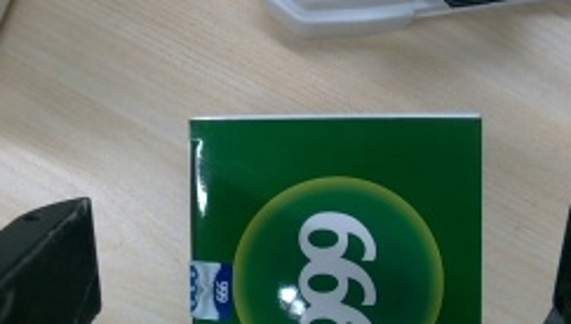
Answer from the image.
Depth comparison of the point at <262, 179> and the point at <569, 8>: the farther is the point at <569, 8>.
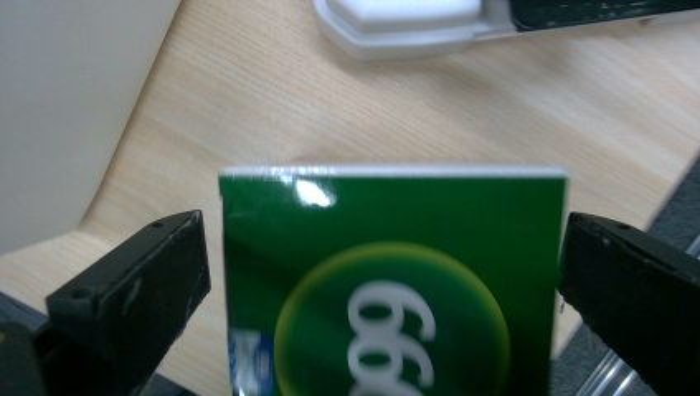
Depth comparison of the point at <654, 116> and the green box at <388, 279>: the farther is the point at <654, 116>.
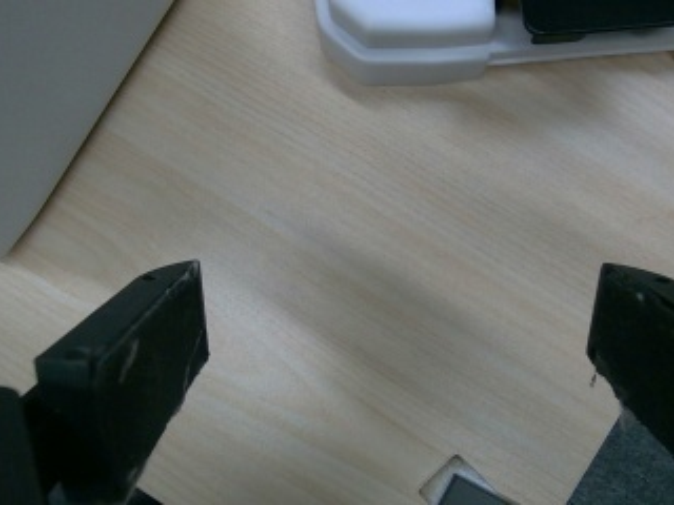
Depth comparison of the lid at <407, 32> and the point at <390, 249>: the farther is the point at <390, 249>.
